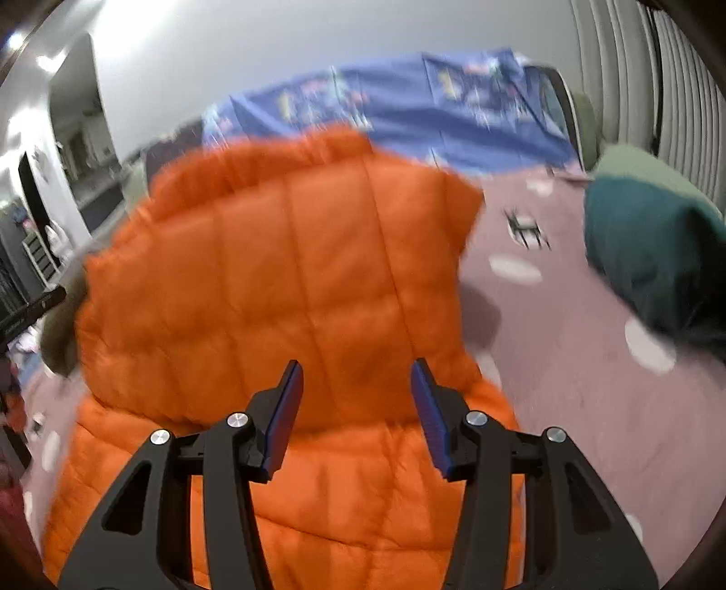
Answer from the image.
**Question:** Tell me which of the surface at 502,326 and the surface at 308,289 is more distant from the lens.
**Answer:** That would be the surface at 502,326.

**Question:** Find the depth of the surface at 296,484. [inches]
**Answer:** Approximately 4.4 inches.

**Question:** What's farther from the viewpoint: the surface at 221,133 or the surface at 372,361?
**Answer:** The surface at 221,133.

**Question:** How far does the surface at 400,305 lie from the point of view of this shot (inches)?
**Answer:** Estimated at 6.1 inches.

**Question:** Give the depth of the surface at 522,365 relative to the camera. [inches]
**Answer:** Somewhere near 6.9 inches.

**Question:** What's the spatial distance between the surface at 522,365 and the surface at 308,289 (inches)?
**Answer:** They're about 6.2 inches apart.

